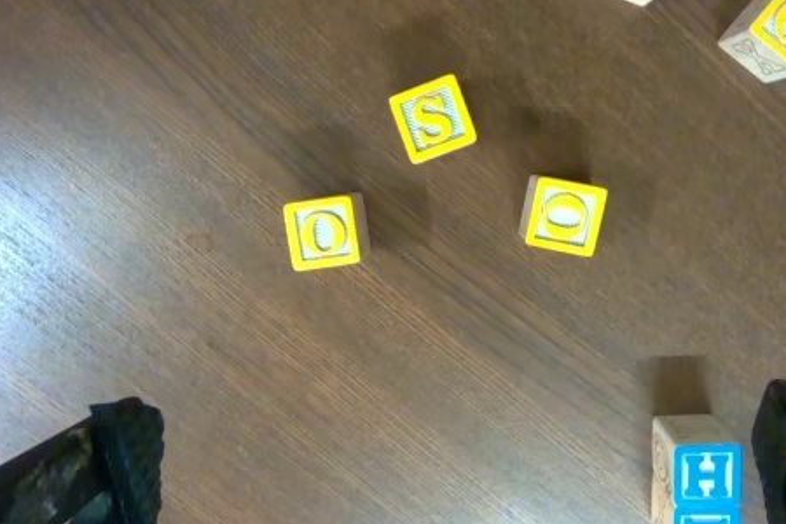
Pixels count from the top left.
Suppose the yellow block at column 430, row 109 and the blue double block at column 706, row 461 swapped spots. In the image, which side of the blue double block at column 706, row 461 would the yellow block at column 430, row 109 then be on: right or left? right
Would pushing the yellow block at column 430, row 109 to the left, as seen from the camera, move it toward the blue double block at column 706, row 461? no
